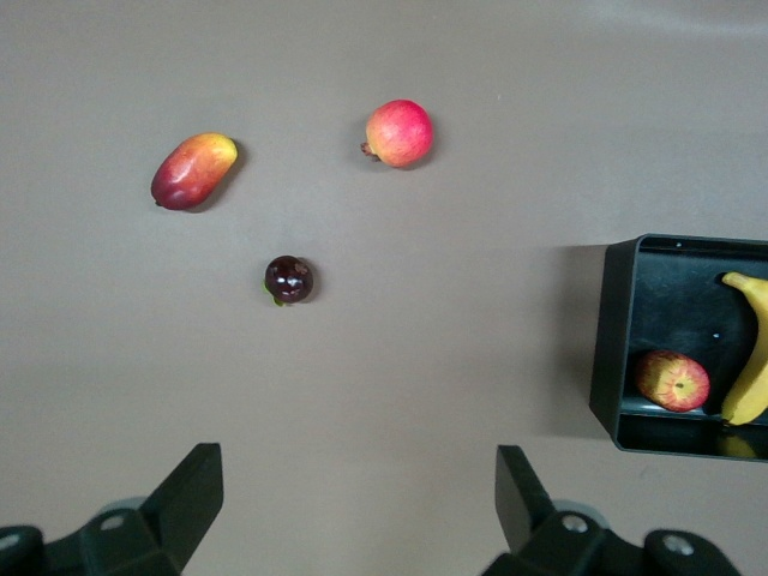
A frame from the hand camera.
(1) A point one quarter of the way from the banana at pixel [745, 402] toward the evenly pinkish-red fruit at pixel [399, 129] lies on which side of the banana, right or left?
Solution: left
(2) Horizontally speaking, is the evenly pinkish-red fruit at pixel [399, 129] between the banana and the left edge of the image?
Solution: yes
